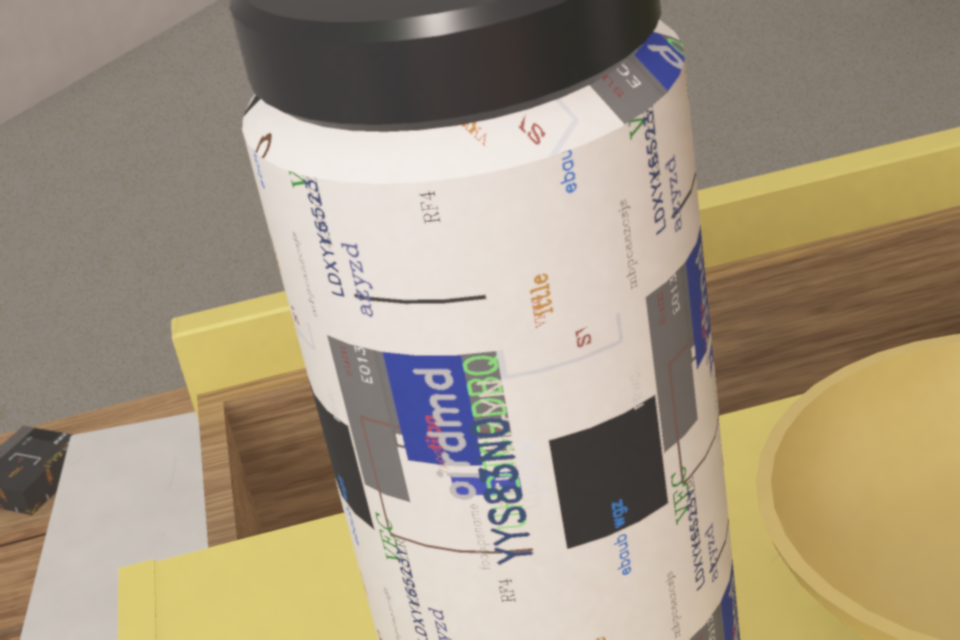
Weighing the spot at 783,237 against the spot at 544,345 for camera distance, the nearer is the spot at 544,345.
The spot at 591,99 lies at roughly 19.3 cm from the camera.
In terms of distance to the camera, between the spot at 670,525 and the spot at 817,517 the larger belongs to the spot at 817,517.
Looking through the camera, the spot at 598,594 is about 22.5 cm away.
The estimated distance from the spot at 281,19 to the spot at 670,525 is 9.6 cm.
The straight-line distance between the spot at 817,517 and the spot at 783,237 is 19.5 cm.
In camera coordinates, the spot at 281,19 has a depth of 19.0 cm.
